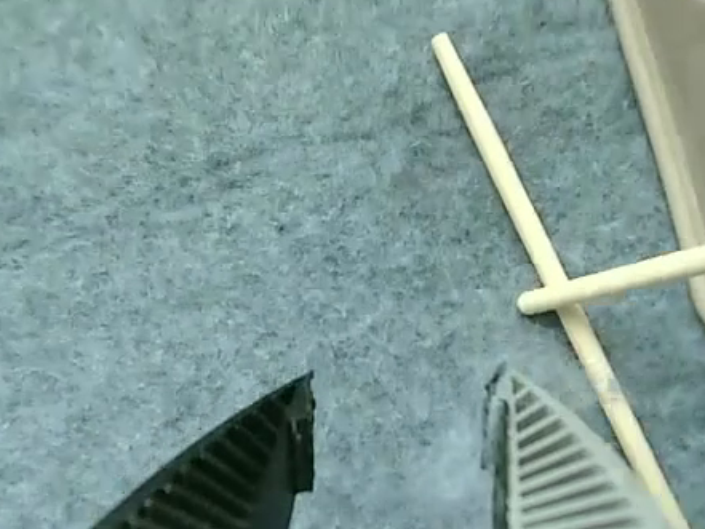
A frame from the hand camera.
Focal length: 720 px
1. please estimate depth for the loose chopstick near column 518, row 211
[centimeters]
16.7 cm.
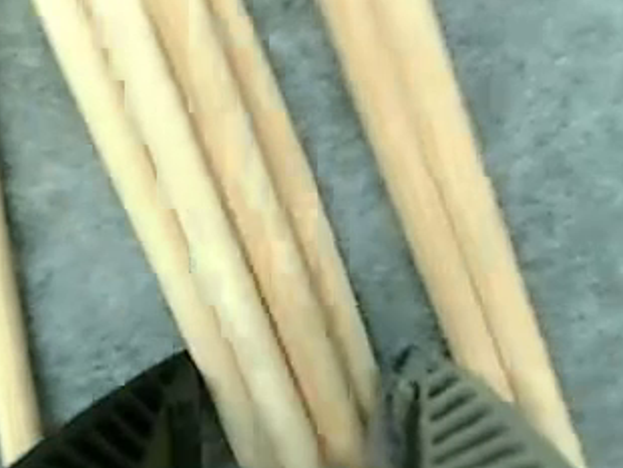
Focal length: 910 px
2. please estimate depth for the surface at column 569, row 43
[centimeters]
9.4 cm.
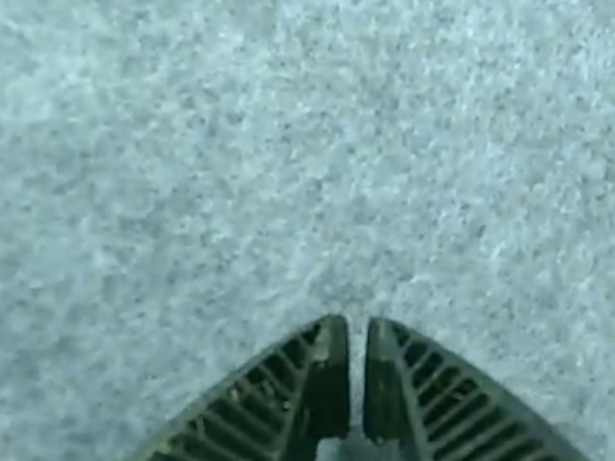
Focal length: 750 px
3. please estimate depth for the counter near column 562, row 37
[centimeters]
15.5 cm.
